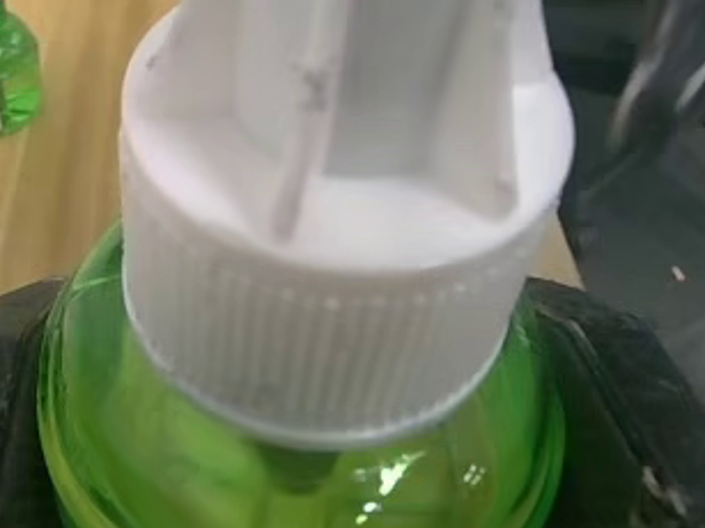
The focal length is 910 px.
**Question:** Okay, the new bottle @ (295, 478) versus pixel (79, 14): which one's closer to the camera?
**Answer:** the new bottle @ (295, 478)

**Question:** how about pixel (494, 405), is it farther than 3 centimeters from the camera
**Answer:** yep

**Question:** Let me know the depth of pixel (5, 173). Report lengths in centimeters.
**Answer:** 30.1 centimeters

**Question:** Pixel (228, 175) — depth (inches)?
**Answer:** 2.2 inches

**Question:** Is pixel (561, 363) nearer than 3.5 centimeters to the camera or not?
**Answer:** nope

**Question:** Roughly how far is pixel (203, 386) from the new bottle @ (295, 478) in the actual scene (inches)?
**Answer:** 0.4 inches

